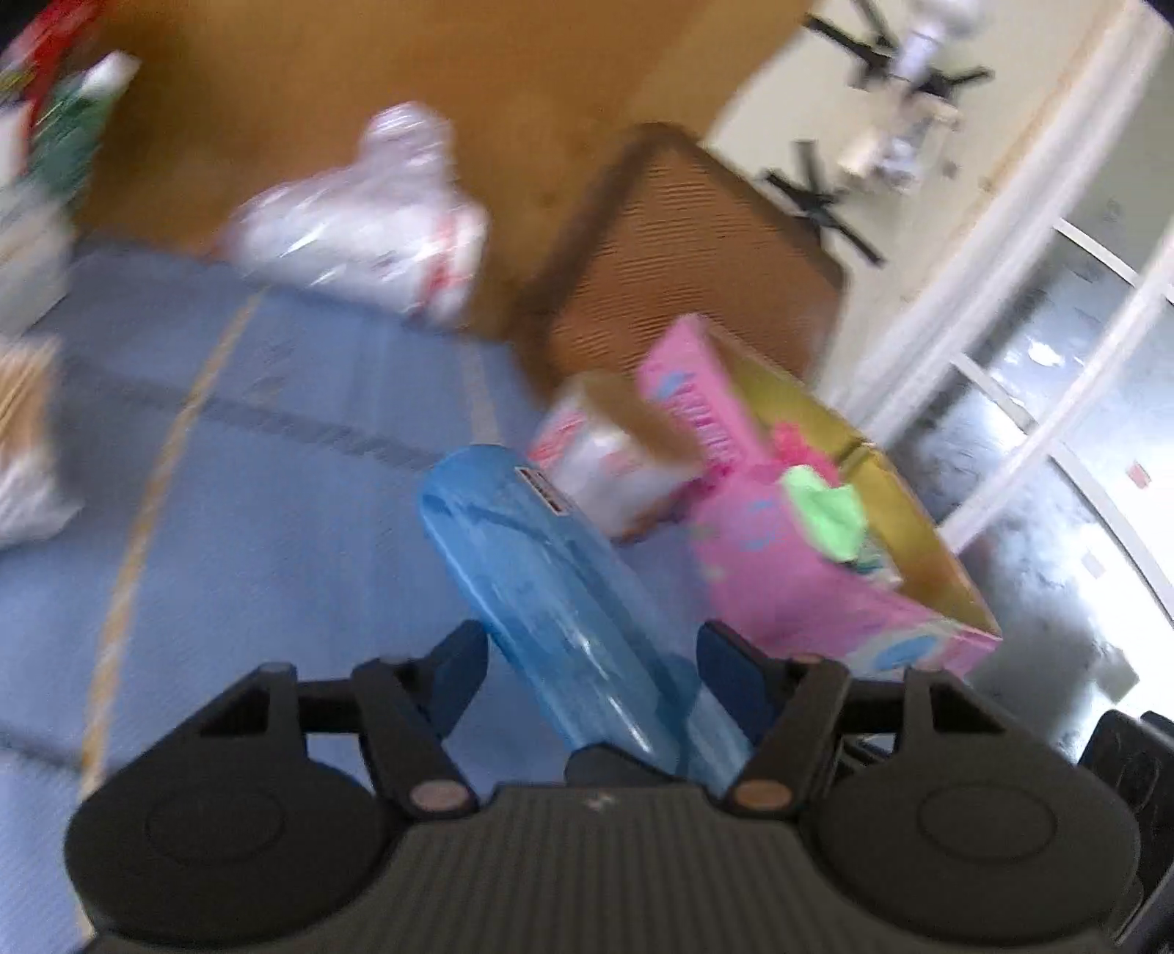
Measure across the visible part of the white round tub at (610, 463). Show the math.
Actual size ≈ 8.1 cm
Opposite edges: (557, 394), (671, 505)
Size in the image = sqrt((671 - 557)^2 + (505 - 394)^2) = 159 px
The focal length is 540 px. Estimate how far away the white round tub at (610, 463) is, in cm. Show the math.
Depth = focal length * actual size / size in the image = 540 * 8.1 / 159 = 27.5 cm
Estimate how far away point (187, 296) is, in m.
0.231
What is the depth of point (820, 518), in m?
0.355
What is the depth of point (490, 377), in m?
0.350
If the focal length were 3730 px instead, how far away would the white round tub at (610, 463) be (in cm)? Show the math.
Depth = focal length * actual size / size in the image = 3730 * 8.1 / 159 = 190.0 cm
